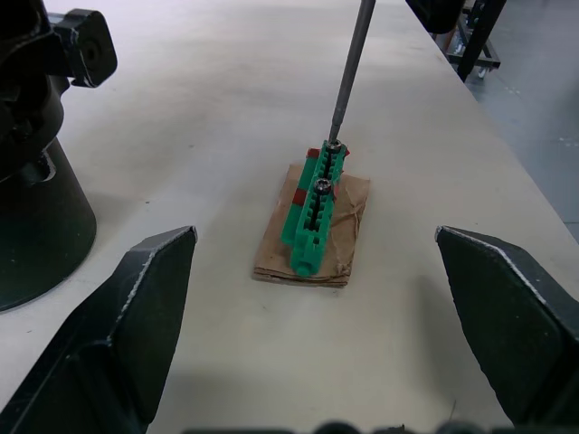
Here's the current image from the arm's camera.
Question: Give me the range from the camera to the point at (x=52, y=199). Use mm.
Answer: Estimated at 89 millimetres.

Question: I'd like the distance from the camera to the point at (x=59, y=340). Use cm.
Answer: Roughly 5.7 centimetres from the viewpoint.

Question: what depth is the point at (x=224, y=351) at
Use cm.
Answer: It's 8.6 centimetres away.

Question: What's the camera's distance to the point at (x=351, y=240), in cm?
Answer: About 10.9 centimetres.

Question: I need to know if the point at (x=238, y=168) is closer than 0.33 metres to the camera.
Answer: Yes

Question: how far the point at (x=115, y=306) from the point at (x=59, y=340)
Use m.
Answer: ~0.010 metres

